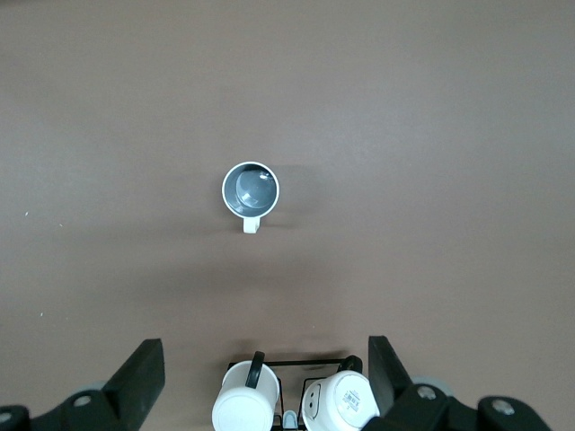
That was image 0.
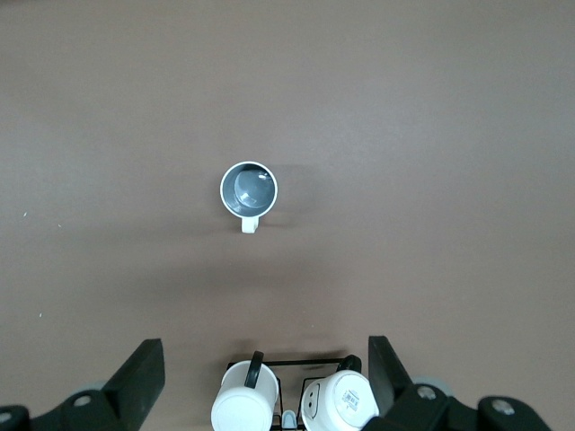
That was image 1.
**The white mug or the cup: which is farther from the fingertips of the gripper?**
The cup

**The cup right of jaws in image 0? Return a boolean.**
False

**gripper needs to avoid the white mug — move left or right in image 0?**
Left

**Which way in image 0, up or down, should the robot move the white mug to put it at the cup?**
Up

